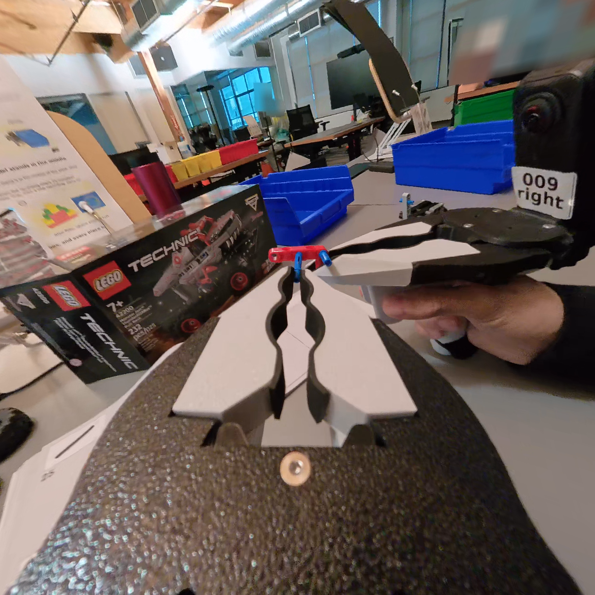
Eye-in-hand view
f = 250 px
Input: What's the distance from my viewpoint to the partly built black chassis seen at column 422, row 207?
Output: 14.4 in
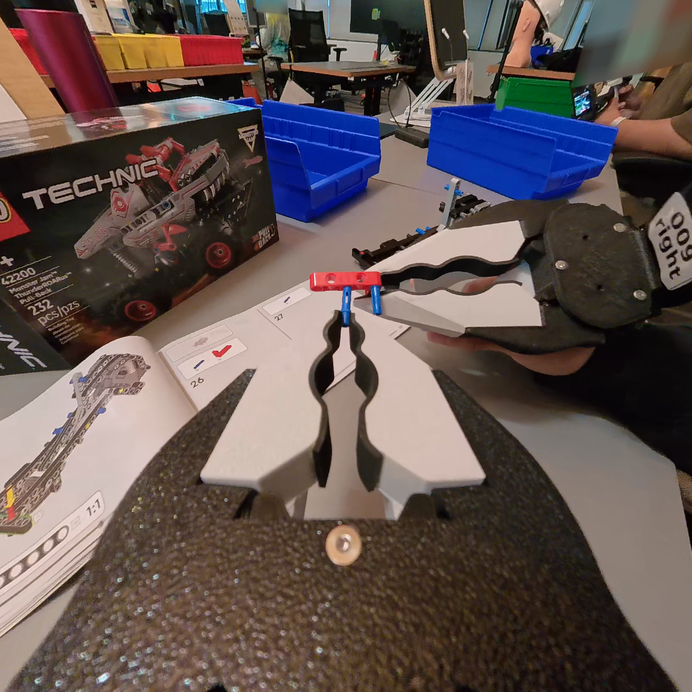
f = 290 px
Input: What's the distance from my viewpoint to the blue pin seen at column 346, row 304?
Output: 5.8 in
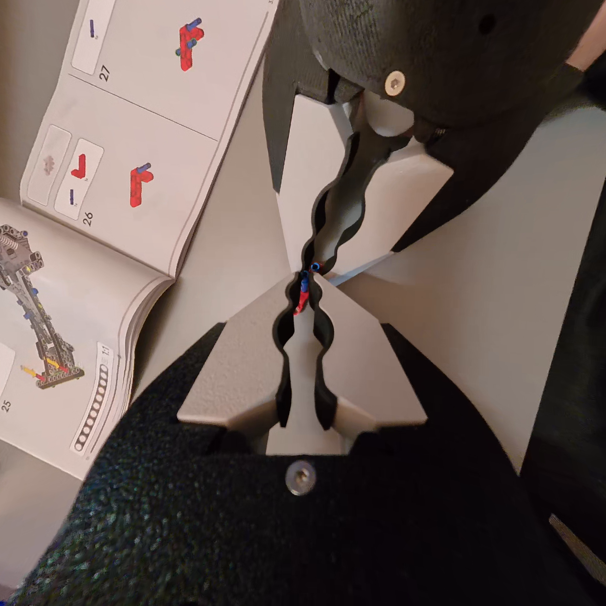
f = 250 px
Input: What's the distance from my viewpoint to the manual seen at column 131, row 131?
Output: 6.9 in
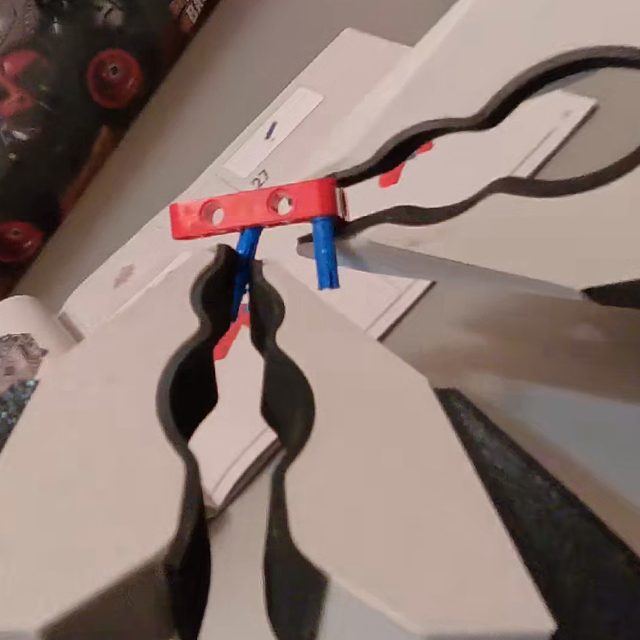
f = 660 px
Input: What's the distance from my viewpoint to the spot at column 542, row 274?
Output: 5.4 in
